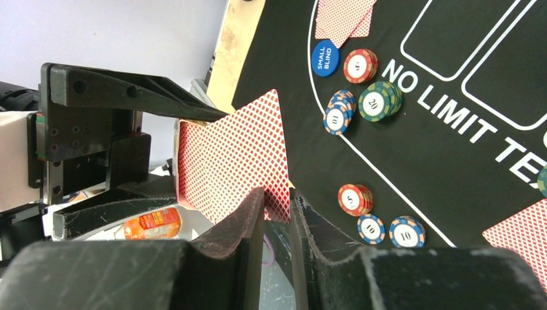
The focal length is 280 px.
Input: Compare the depth of the surface at x=404, y=189 and the surface at x=47, y=126. Which is farther?
Output: surface at x=404, y=189
Input: What is the depth value of the surface at x=436, y=245? In centimetres, please. Just the number.
Output: 30.5
Input: So how far away from us is the surface at x=443, y=127 in this picture? In centimetres, please. Just the number.
Output: 28.6
Input: Between the surface at x=381, y=103 and the surface at x=482, y=158, which is at greater depth?
Output: surface at x=381, y=103
Input: Now find how far the surface at x=431, y=163 is from the surface at x=443, y=127. In centimetres, please. Just the number.
Output: 3.9
Input: How far back from the lens is the surface at x=431, y=163? In centimetres, please. Just the number.
Output: 29.9
Input: In the actual world, the surface at x=381, y=103 is how far from the surface at x=404, y=189? In centimetres, please. Just the number.
Output: 10.4
Input: How far is the surface at x=436, y=245 from the surface at x=482, y=158? In centimetres, please. Just the number.
Output: 10.7
